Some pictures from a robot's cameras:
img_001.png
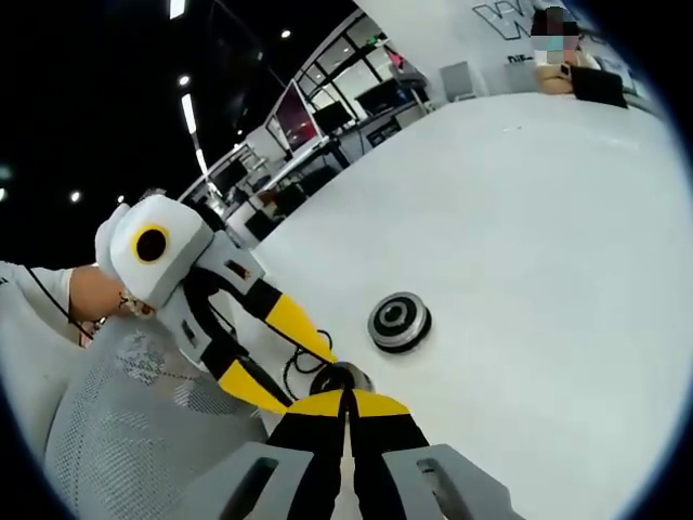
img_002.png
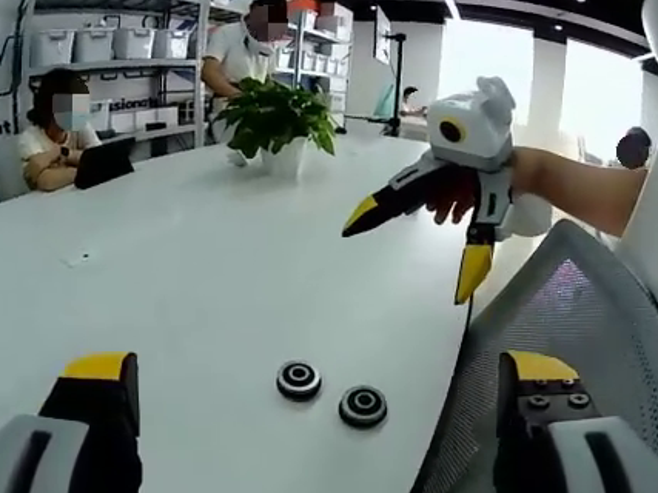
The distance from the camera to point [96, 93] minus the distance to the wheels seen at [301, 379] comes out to 66 inches.
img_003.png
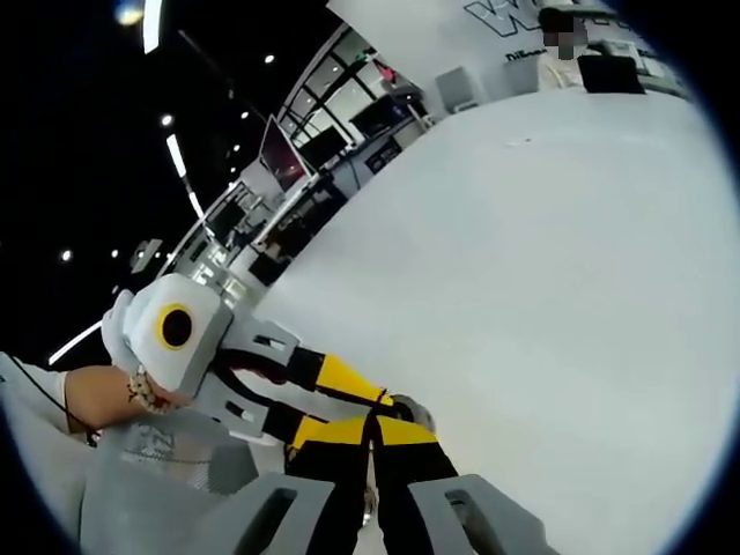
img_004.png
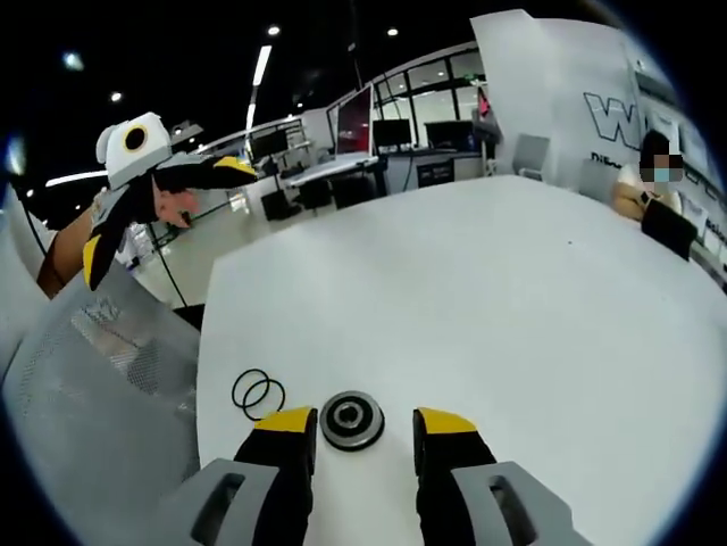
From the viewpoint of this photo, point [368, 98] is 20 inches away.
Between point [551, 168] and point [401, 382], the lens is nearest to point [401, 382].
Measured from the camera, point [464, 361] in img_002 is 15 inches away.
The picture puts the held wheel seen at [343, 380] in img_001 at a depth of 5 inches.
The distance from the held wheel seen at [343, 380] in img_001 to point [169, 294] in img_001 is 6 inches.
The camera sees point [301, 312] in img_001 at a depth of 5 inches.
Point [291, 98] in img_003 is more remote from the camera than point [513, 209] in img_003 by 101 inches.
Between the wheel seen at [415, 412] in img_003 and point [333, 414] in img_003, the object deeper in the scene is point [333, 414] in img_003.
